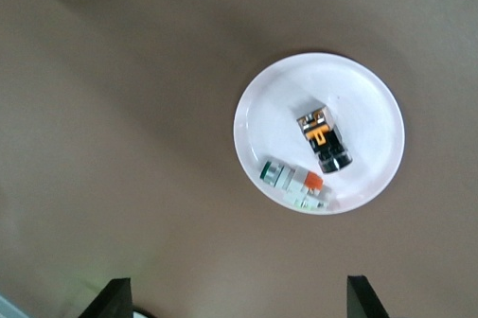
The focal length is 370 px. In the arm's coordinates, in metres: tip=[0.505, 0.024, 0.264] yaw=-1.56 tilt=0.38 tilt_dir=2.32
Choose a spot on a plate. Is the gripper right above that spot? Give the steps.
Plate: pixel (304, 82)
Spot straight below the gripper: (314, 129)
Gap right in the image ≈ -0.017 m
Gap up in the image ≈ 0.042 m
Image right, in the arm's axes = (cos(yaw), sin(yaw)) = (cos(-1.56), sin(-1.56)) = (0.011, -1.000)
Image up, in the arm's axes = (-sin(yaw), cos(yaw)) = (1.000, 0.011)
Move = gap right × image right + gap up × image up = -0.017 × (0.011, -1.000) + 0.042 × (1.000, 0.011) = (0.042, 0.017) m
Goal = tip + move = (0.505, 0.024) + (0.042, 0.017) = (0.547, 0.041) m
Length of the move = √(0.042² + 0.017²) = 0.045 m
Lined up (within 0.02 m)? 0.045 ≥ 0.02, so no
